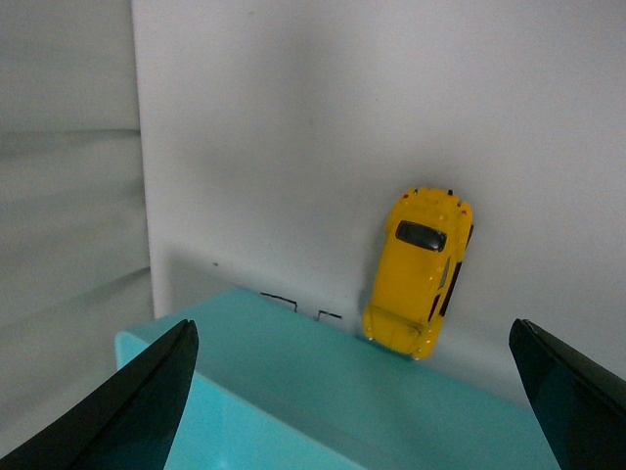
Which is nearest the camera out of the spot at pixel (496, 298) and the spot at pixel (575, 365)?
spot at pixel (575, 365)
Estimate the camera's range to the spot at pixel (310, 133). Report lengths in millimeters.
261
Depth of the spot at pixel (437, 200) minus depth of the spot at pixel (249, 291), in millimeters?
-108
